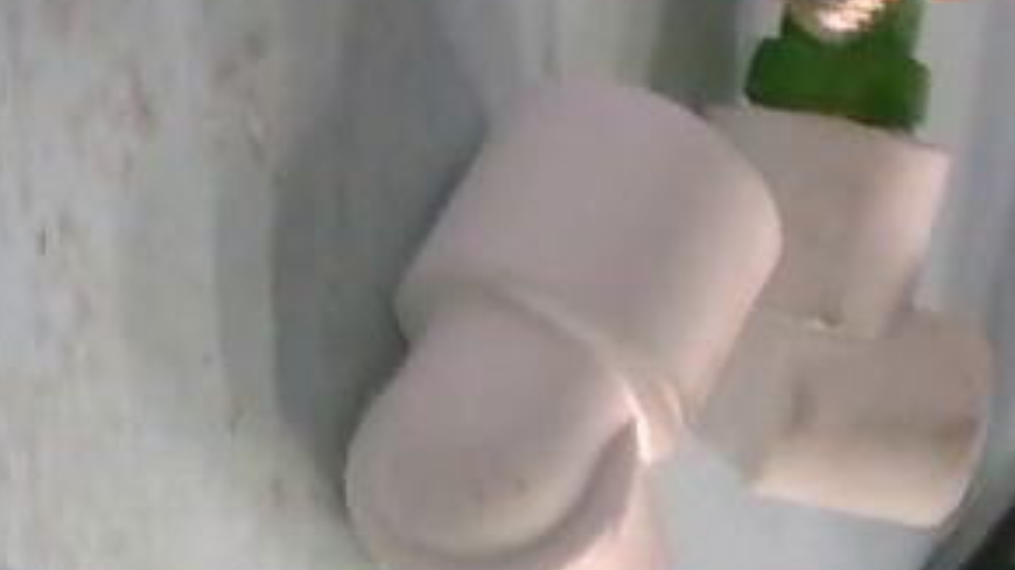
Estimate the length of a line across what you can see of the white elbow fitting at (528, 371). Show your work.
Actual span ≈ 3.3 cm
Edges: (406, 331), (688, 425)
Span in pixels = √((688 - 406)² + (425 - 331)²) = 297 px
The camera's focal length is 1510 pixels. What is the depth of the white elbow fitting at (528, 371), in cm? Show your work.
Distance = focal length · actual span / span in pixels = 1510 · 3.3 / 297 = 16.8 cm
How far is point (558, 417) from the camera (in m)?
0.160
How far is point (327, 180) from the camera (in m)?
0.164
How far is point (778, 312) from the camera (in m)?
0.218
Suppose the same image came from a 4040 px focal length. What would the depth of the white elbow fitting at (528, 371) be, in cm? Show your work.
Distance = focal length · actual span / span in pixels = 4040 · 3.3 / 297 = 44.9 cm
